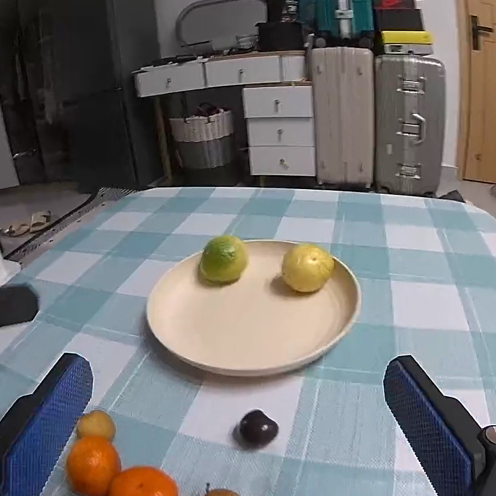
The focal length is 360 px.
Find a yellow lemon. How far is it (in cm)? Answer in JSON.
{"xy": [307, 269], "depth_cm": 34.9}
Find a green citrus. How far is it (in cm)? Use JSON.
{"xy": [223, 259], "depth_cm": 38.2}
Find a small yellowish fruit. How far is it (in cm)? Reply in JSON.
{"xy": [96, 426], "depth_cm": 22.3}
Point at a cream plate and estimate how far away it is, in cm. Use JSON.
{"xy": [251, 330], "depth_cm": 33.4}
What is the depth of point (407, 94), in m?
1.536
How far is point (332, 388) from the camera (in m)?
0.267
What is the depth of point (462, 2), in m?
1.404
